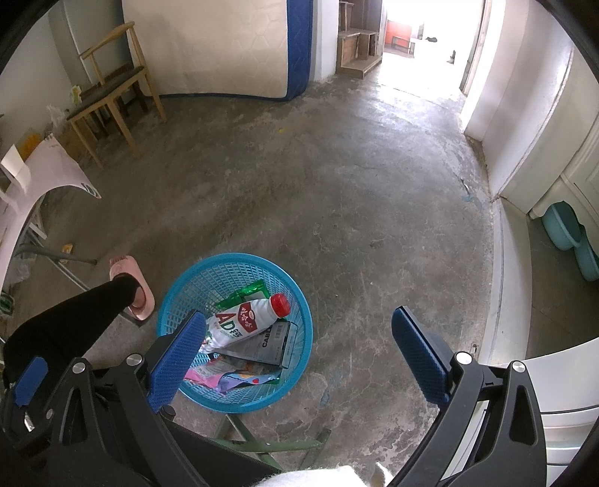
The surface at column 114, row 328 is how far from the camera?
50.6 centimeters
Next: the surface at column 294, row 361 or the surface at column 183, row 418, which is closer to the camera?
the surface at column 294, row 361
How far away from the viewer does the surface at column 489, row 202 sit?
66.1 centimeters
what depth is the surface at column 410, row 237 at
60.5 centimeters
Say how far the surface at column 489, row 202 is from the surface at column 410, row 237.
46.2 centimeters
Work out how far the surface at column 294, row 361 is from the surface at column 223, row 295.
20.5 centimeters
